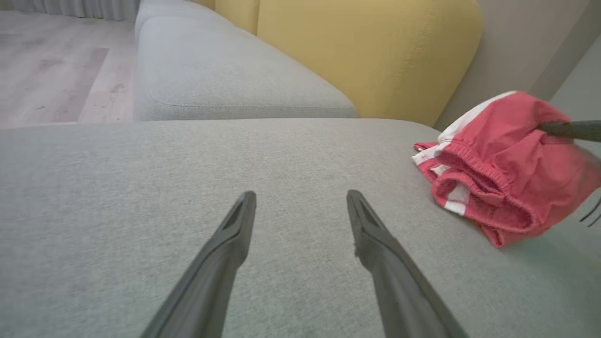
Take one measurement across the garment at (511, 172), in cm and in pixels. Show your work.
Real size ≈ 15.1 cm
Edge pixels: (472, 109), (547, 228)
Size in pixels = √((547 − 472)² + (228 − 109)²) = 141 px
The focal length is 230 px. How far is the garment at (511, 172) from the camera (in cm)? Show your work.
Depth = focal length × real size ÷ size in pixels = 230 × 15.1 ÷ 141 = 24.6 cm
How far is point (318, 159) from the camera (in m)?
0.280
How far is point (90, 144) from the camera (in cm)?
22.5
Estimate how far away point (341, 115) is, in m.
0.635
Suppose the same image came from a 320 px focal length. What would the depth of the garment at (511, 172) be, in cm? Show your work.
Depth = focal length × real size ÷ size in pixels = 320 × 15.1 ÷ 141 = 34.3 cm
